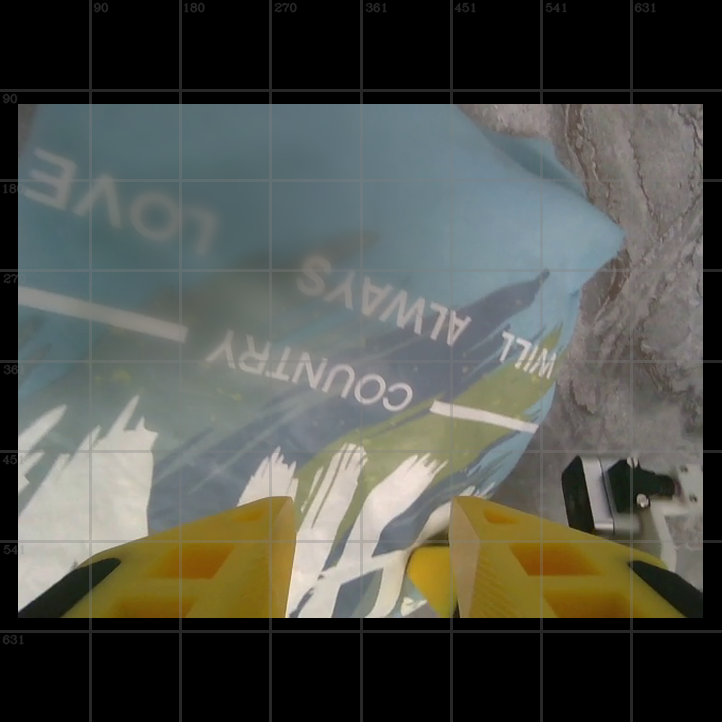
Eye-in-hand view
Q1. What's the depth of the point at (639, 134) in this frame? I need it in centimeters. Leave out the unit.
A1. 23.3

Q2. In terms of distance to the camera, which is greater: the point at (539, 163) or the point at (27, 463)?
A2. point at (539, 163)

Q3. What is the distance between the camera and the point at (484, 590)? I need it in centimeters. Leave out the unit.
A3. 6.7

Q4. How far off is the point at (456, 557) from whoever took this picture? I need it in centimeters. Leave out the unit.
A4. 8.7

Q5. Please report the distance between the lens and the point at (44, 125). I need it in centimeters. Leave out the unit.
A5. 11.7

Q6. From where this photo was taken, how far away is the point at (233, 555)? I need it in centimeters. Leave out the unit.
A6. 6.5

